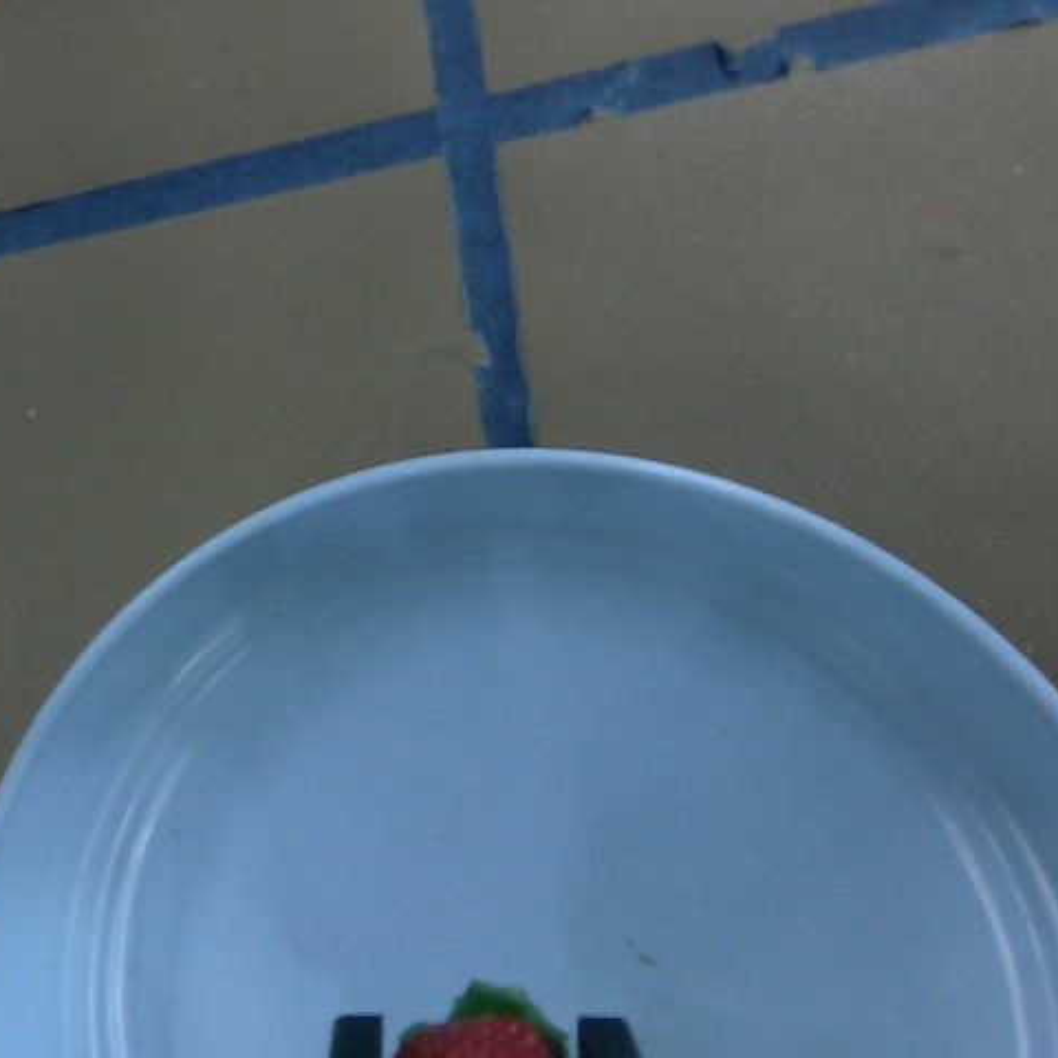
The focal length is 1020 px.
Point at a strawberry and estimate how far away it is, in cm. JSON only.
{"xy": [497, 1023], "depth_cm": 14.7}
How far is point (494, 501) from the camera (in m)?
0.170
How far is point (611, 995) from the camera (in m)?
0.176
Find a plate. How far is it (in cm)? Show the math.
Location: (600, 732)
Opposite edges: (522, 452), (522, 984)
Size in the image = 984 - 452 = 532 px
Physical size ~ 9.4 cm
Distance = focal length * physical size / size in the image = 1020 * 9.4 / 532 = 18.0 cm
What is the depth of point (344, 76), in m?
0.199
